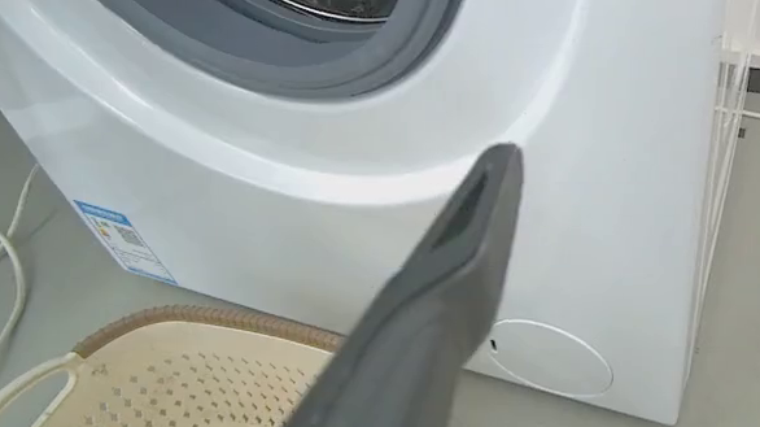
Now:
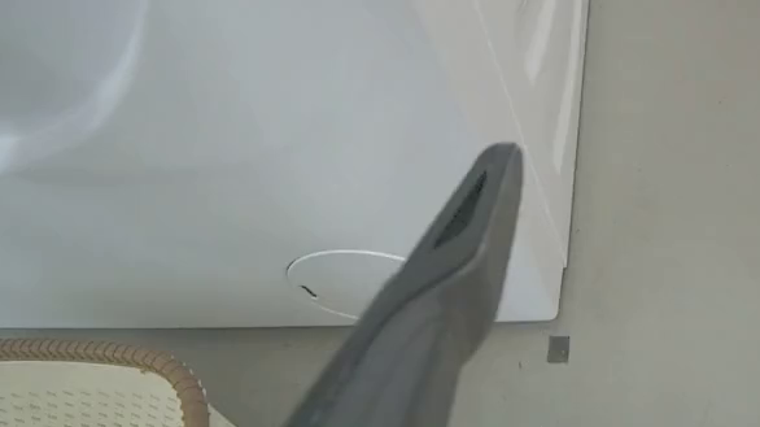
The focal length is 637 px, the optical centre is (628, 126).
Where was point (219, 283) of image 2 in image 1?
hidden
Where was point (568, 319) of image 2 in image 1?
out of view
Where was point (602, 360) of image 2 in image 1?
out of view
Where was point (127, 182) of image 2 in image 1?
[418, 234]
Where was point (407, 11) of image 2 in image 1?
[691, 191]
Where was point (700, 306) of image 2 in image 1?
out of view
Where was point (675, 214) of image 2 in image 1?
out of view
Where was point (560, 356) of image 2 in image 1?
out of view
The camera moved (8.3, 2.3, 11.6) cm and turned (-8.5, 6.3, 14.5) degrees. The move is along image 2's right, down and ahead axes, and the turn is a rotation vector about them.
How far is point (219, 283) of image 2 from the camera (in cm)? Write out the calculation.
Match in image 1: hidden, so can't triangulate
Depth by eye ≈ 42.5 cm
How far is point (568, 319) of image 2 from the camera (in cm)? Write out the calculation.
Match in image 1: out of view, so can't triangulate
Depth by eye ≈ 49.8 cm
